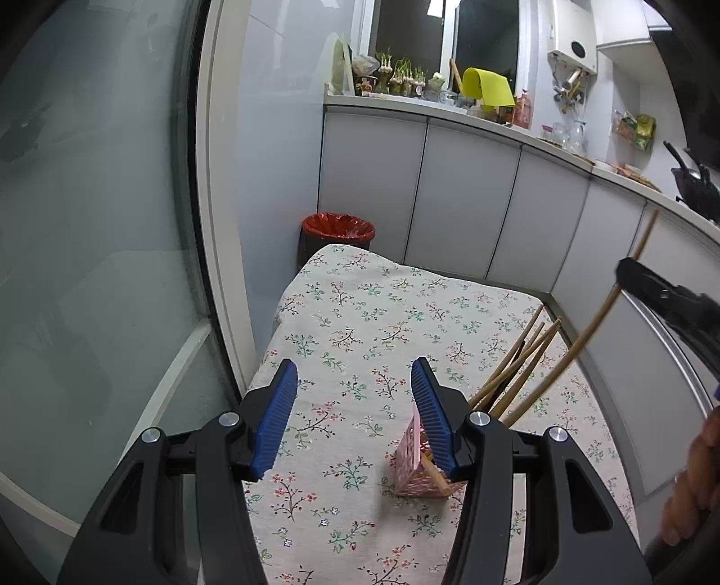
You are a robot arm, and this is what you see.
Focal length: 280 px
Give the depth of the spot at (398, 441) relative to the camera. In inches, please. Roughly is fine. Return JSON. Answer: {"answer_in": 13}
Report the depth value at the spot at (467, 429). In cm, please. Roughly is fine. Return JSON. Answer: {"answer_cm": 7}
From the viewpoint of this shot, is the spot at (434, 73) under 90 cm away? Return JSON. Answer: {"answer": false}
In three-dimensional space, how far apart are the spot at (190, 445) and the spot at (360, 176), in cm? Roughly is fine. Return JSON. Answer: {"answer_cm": 110}
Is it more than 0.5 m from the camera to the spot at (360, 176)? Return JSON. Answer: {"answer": true}
